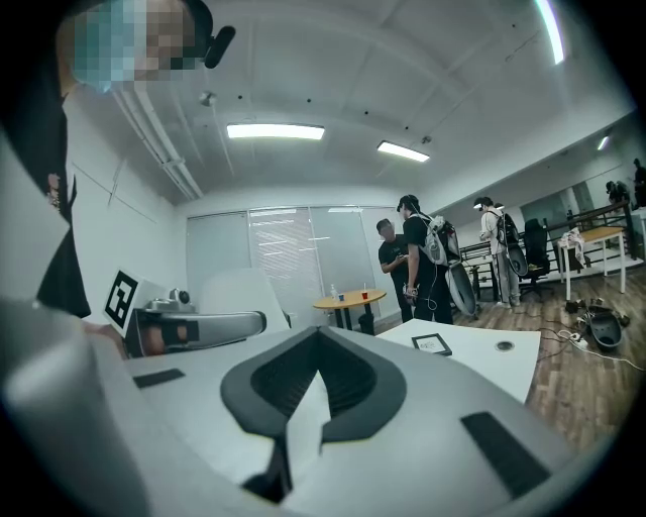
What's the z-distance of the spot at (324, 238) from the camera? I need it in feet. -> 9.0 ft
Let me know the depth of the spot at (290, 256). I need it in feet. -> 8.3 ft
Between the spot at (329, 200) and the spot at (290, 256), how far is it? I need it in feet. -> 4.5 ft
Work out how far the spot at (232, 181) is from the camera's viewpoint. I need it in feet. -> 8.1 ft
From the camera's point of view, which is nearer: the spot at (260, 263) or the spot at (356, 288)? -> the spot at (260, 263)
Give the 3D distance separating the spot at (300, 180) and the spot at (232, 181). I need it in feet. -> 4.3 ft
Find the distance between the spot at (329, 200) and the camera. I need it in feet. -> 9.7 ft
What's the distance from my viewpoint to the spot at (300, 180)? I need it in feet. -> 9.3 ft
